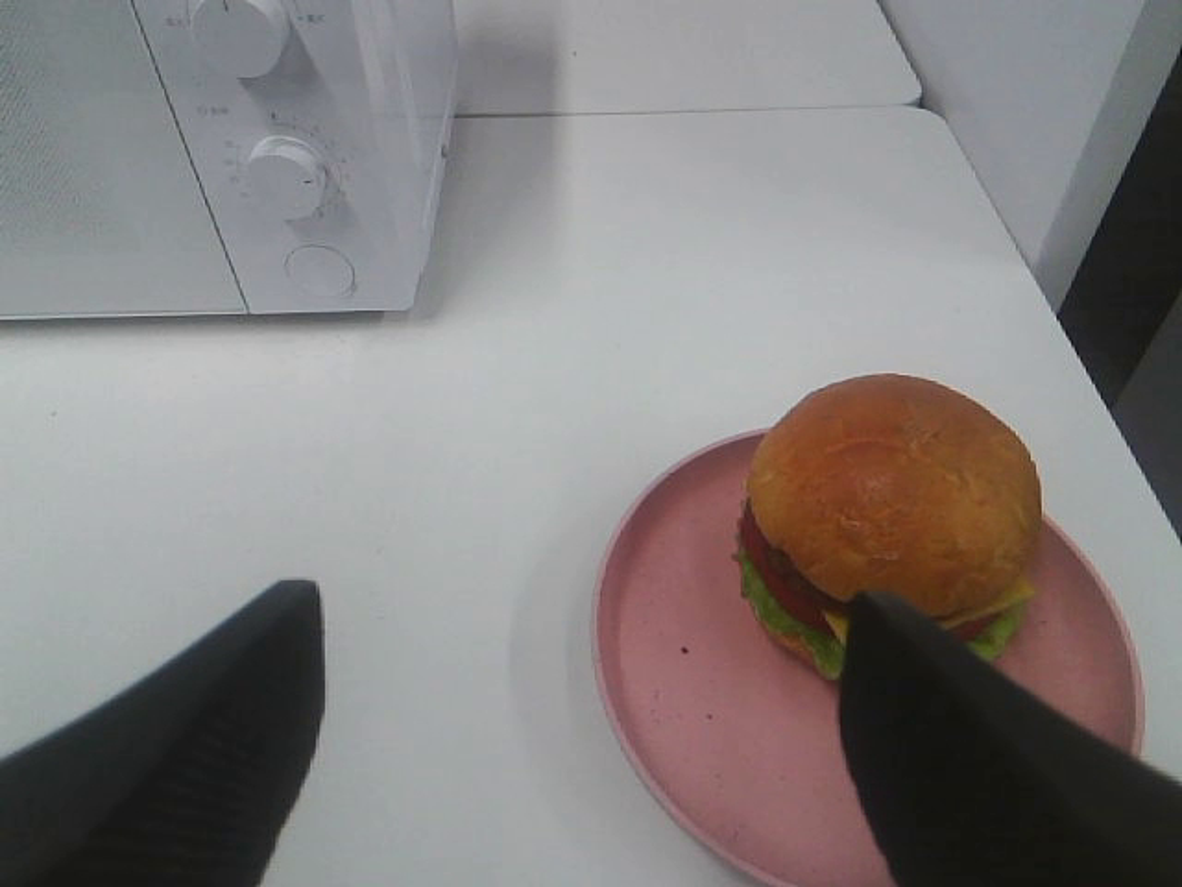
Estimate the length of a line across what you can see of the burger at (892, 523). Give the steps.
Actual span ≈ 12.0 cm
Opposite edges: (737, 542), (1040, 506)
Span in pixels = √((1040 - 737)² + (542 - 506)²) = 305 px
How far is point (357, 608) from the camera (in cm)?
39.9
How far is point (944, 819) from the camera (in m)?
0.095
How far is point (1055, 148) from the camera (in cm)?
52.8
